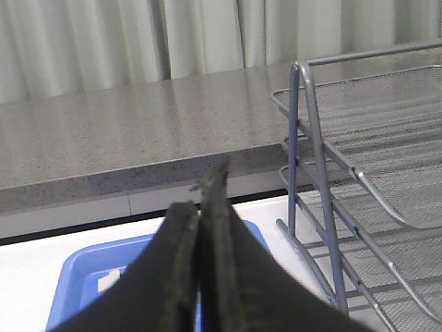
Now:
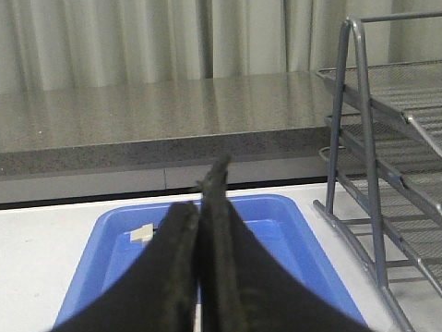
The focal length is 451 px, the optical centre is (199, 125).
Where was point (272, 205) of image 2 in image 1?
hidden
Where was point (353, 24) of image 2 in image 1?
[302, 69]
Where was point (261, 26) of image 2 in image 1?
[216, 24]
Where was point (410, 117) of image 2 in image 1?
[360, 174]
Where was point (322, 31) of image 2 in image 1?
[276, 26]
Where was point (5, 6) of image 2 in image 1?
out of view
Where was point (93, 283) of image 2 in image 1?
out of view
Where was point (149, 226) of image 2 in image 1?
[116, 272]
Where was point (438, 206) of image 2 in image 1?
[390, 264]
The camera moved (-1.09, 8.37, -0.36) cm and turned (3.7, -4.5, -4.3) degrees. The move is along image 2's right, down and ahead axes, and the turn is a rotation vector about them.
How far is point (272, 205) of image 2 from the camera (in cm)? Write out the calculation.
Match in image 1: hidden, so can't triangulate
Depth by eye ≈ 61.6 cm
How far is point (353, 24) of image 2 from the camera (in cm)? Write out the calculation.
Match in image 1: (302, 69)
Lens distortion: small
Corrected for the turn = (302, 69) rotated by (-3.7, 4.5, 4.3) degrees = (342, 107)
Disparity in y = 107 - 24 = 83 px
Pixels from centre = 107 - 125 = -18 px
Depth = (focal length · move down - pixels from centre · move ahead) / disparity = (451 · 8.37 - (-18) · (-0.36)) / 83 = (3774.87 - 6.48) / 83 = 3768.39 / 83 = 45.4 cm
